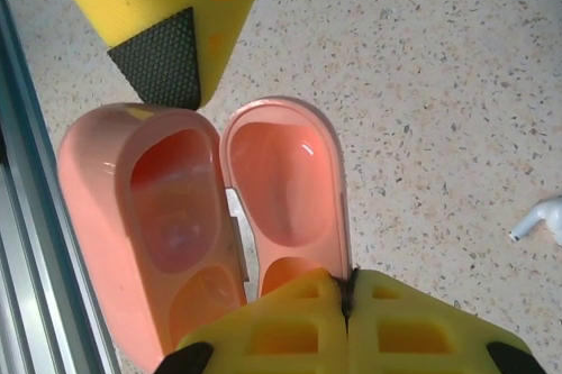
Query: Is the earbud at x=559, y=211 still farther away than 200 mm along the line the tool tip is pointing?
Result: No
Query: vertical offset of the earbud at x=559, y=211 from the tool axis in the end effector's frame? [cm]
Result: The TCP, moving up or down in the end effector's frame to center on the earbud at x=559, y=211, needs to go 5.2 cm down.
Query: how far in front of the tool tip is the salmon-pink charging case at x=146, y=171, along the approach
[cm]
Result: Counting only the direction the gripper points, the salmon-pink charging case at x=146, y=171 is ahead of the jaw tips by 0.7 cm.
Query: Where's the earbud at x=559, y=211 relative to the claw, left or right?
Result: Compared with the jaws, the earbud at x=559, y=211 is off to the right.
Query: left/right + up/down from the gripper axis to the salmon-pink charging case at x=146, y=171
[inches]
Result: The alignment correction needed for the salmon-pink charging case at x=146, y=171 in the gripper's own frame is 1.6 in to the left and 1.0 in up.
